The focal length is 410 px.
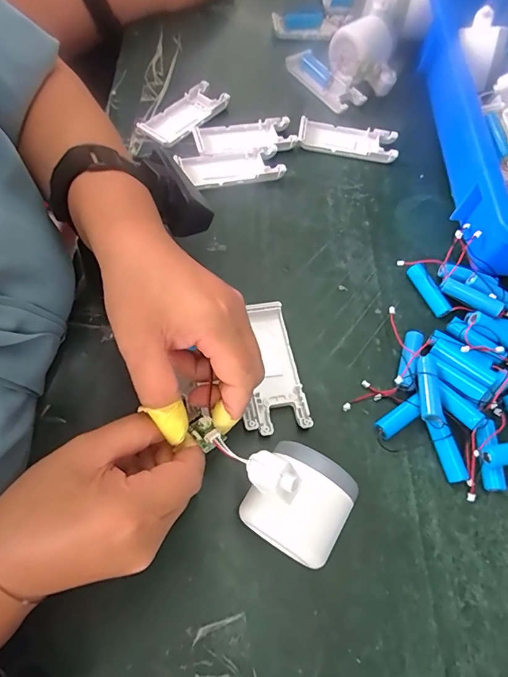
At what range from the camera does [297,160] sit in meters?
0.434

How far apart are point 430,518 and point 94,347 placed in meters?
0.278

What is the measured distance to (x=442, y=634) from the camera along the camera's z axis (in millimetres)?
258

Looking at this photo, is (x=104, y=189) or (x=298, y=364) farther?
(x=298, y=364)

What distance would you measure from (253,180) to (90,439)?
29.5 centimetres

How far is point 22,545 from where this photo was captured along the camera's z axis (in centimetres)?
19.4

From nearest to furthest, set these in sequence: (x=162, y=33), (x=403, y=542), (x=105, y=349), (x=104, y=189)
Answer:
(x=104, y=189)
(x=403, y=542)
(x=105, y=349)
(x=162, y=33)

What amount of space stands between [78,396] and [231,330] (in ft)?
0.495

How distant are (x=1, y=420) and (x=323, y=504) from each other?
0.197 meters

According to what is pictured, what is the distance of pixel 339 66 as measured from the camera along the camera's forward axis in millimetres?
474

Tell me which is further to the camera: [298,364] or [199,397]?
[298,364]

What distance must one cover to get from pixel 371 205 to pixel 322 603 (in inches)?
13.53

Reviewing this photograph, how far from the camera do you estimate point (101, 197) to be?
25.1 centimetres

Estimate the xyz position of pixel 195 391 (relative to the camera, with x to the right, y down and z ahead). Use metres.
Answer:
(-0.037, 0.034, 0.258)

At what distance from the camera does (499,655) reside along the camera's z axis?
0.836ft

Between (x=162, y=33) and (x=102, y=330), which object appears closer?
(x=102, y=330)

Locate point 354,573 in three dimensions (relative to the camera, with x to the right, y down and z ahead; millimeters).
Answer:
(66, 154, 269)

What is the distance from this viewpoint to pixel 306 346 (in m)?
0.337

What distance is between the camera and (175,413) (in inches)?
9.00

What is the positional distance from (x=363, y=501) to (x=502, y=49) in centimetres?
47.9

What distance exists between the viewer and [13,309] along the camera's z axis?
255 mm

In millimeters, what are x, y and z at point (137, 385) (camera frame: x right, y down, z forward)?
(-64, 26, 226)

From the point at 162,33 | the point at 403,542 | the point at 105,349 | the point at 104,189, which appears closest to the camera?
the point at 104,189
